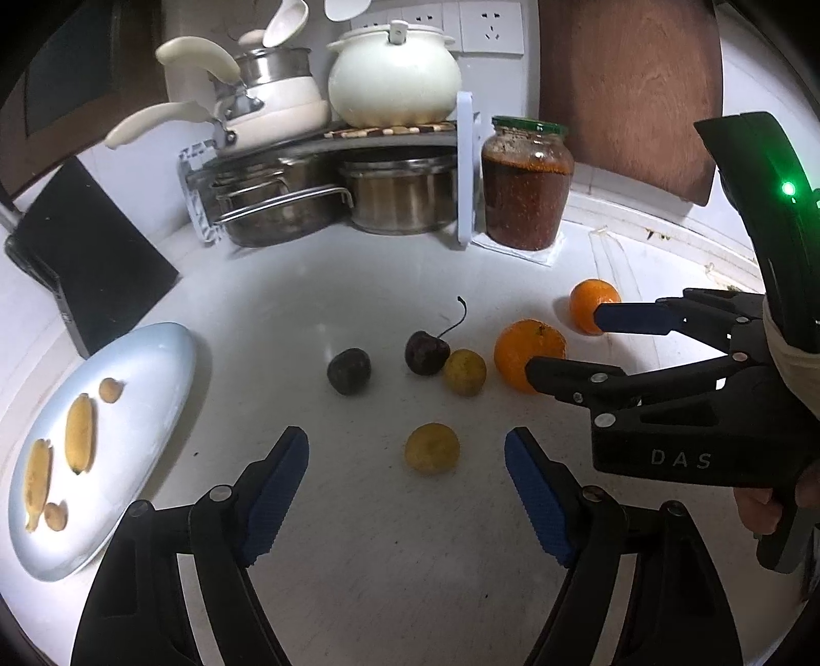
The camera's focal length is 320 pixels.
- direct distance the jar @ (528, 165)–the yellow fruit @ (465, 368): 21.7 cm
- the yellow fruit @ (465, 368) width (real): 2.6 cm
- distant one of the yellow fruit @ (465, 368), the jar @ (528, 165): the jar
